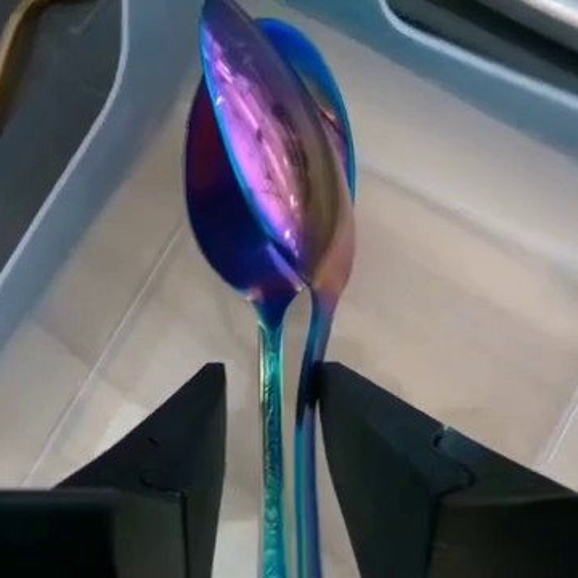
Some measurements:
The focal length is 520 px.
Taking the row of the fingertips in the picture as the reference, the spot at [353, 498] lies below it.
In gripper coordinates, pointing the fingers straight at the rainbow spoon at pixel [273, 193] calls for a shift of 0.1 inches left and 1.5 inches up.
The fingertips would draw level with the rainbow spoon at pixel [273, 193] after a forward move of 0.2 inches.
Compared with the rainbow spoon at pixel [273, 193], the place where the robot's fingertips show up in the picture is lower.
